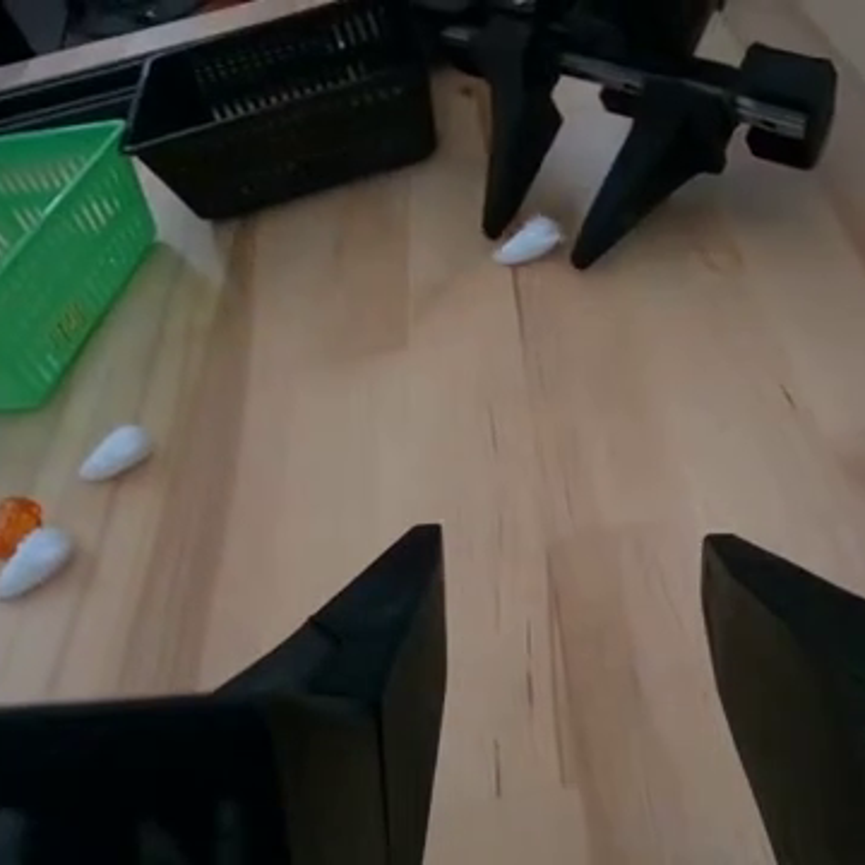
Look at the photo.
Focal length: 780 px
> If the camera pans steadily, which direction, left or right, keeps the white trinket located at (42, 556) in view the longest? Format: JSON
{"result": "left"}
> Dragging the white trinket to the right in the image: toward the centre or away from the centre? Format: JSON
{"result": "toward the centre"}
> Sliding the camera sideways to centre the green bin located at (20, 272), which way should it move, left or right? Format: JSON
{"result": "left"}
